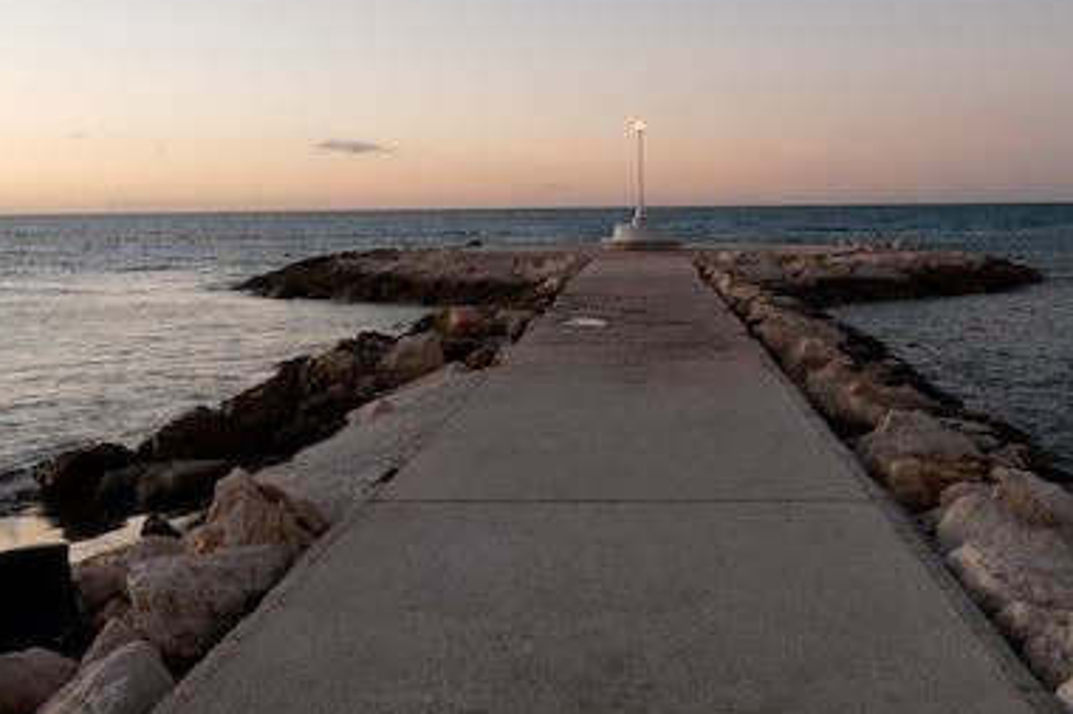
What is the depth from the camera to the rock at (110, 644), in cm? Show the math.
Edges: (80, 663), (142, 633)
Physical span across the line of sight ≈ 26.4 cm
Span in pixels = sqrt((142 - 80)^2 + (663 - 633)^2) = 69 px
Focal length ≈ 1130 px
Distance from the camera = focal length * physical span / span in pixels = 1130 * 26.4 / 69 = 432.3 cm
